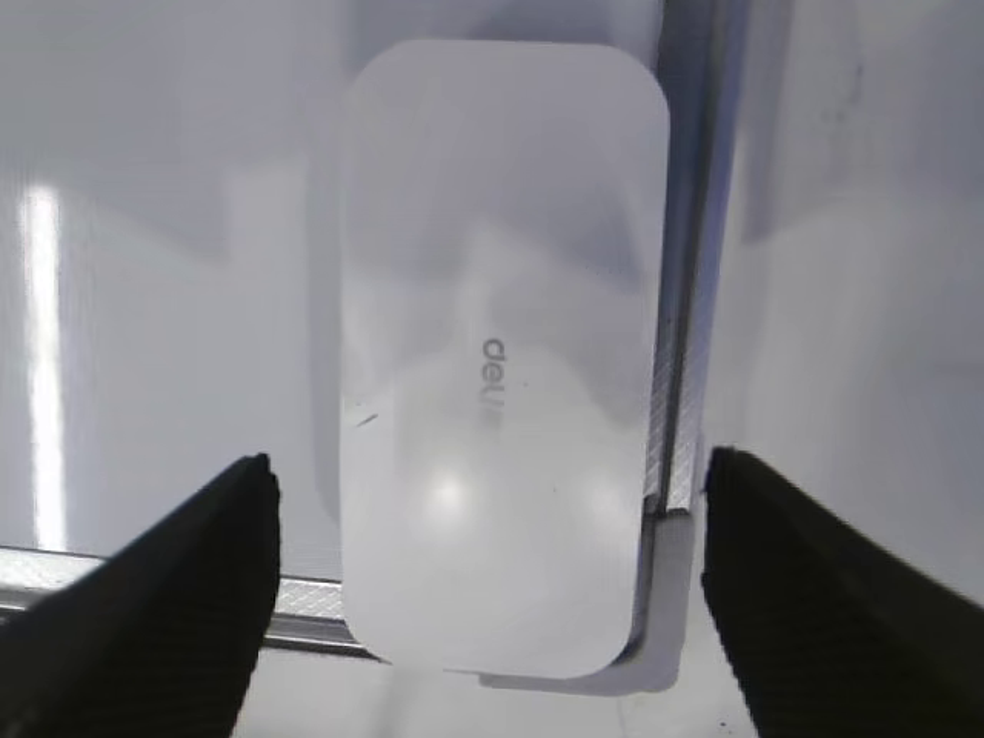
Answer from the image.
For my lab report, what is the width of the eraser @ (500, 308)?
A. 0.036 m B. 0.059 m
B.
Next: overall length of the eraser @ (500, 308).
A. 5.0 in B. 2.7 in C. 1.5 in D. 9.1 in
A.
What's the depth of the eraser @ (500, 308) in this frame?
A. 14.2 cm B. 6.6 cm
A.
